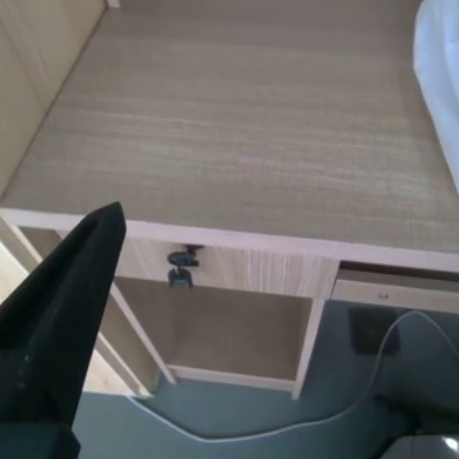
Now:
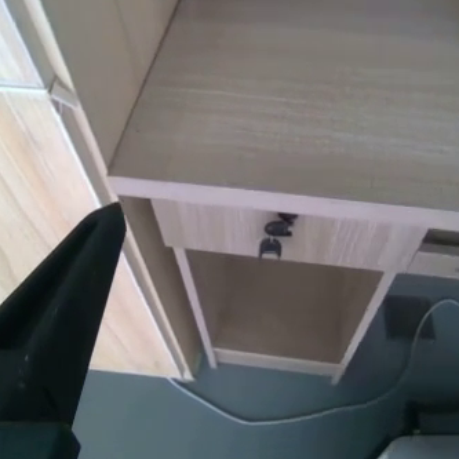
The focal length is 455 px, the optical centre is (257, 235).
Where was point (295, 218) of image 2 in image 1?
[200, 249]
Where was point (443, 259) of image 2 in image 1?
[364, 287]
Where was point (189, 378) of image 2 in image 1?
[146, 394]
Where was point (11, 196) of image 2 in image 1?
out of view
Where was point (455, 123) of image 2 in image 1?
[371, 146]
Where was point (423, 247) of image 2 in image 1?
[341, 276]
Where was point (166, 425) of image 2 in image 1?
[121, 443]
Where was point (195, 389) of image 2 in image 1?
[153, 406]
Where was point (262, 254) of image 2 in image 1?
[173, 282]
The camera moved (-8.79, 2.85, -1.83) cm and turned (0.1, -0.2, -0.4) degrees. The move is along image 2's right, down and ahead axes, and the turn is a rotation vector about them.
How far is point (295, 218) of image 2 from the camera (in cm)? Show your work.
In image 1: (200, 249)
Lens distortion: small
With the camera's turn undone = (200, 249) rotated by (-0.1, 0.2, 0.4) degrees = (202, 249)
Disparity in x = 202 − 295 = -93 px
Pixels from centre = 202 − 257 = -55 px
Depth = (focal length × move right − pixels from centre × move ahead) / disparity = (455 × (-8.79) − (-55) × (-1.83)) / (-93) = (-3999.45 − 100.65) / (-93) = -4100.1 / (-93) = 44.1 cm
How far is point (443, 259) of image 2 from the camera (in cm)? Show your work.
In image 1: (364, 287)
Lens distortion: small
With the camera's turn undone = (364, 287) rotated by (-0.1, 0.2, 0.4) degrees = (365, 289)
Disparity in x = 365 − 443 = -78 px
Pixels from centre = 365 − 257 = 108 px
Depth = (focal length × move right − pixels from centre × move ahead) / disparity = (455 × (-8.79) − 108 × (-1.83)) / (-78) = (-3999.45 − (-197.64)) / (-78) = -3801.81 / (-78) = 48.7 cm
